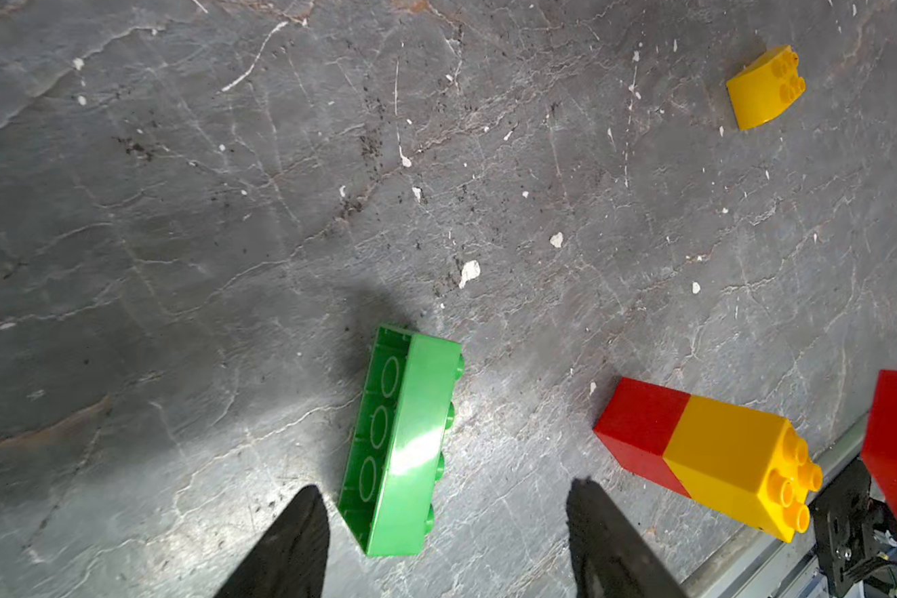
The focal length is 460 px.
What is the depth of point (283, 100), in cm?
15.5
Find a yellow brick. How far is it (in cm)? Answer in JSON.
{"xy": [738, 451], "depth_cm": 17.5}
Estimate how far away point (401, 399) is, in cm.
14.1
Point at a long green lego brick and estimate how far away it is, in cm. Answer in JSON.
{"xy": [417, 366], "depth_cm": 14.3}
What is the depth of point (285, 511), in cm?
8.4
